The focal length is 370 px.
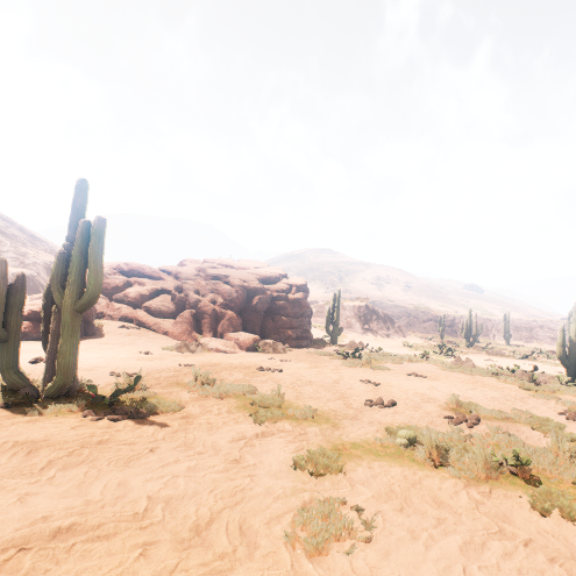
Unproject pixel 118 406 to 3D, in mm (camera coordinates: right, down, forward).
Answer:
(-2771, 1975, 6452)

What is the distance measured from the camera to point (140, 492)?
11.8 feet

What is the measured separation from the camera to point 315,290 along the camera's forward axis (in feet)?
226

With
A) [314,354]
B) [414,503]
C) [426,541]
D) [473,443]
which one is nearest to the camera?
[426,541]

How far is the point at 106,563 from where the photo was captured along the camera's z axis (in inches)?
103

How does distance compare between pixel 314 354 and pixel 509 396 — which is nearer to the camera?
pixel 509 396

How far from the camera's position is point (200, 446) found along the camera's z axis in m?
4.86

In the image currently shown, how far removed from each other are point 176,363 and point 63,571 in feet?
28.6

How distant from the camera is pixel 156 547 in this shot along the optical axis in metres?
2.85

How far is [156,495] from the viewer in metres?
3.61

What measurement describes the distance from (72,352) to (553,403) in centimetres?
1082

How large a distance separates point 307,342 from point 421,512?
17.1m

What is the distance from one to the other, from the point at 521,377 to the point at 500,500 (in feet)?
32.5

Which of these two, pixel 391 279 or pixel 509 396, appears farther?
pixel 391 279

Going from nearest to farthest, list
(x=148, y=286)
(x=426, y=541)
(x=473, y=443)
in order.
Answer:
(x=426, y=541) < (x=473, y=443) < (x=148, y=286)

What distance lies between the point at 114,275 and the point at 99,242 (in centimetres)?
1493

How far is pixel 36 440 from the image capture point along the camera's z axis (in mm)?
4806

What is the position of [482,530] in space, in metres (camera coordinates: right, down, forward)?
(1.75, 2.18, 3.21)

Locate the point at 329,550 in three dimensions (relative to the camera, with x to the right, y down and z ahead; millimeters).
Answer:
(329, 2001, 2817)

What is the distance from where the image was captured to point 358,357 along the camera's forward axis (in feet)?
49.8

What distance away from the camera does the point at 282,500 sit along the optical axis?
11.7ft

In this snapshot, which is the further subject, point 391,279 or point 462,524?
point 391,279

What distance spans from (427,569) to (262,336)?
16.3 metres
